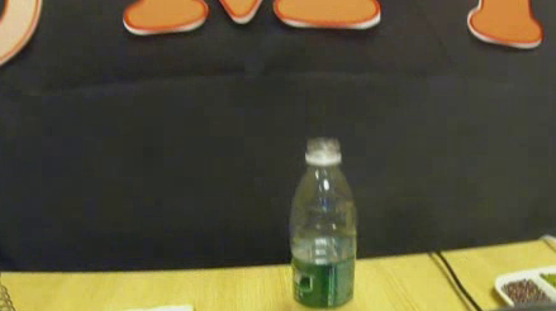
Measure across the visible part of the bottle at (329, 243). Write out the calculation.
Actual size ≈ 5.4 cm
Edges: (290, 243), (355, 243)
Size in the image = 355 − 290 = 65 px
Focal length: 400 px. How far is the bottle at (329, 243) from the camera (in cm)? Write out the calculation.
Depth = focal length × actual size / size in the image = 400 × 5.4 / 65 = 33.2 cm
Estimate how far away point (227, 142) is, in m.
0.56
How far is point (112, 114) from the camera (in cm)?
52.5
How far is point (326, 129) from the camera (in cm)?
57.1
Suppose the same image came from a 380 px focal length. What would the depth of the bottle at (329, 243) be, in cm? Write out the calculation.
Depth = focal length × actual size / size in the image = 380 × 5.4 / 65 = 31.6 cm
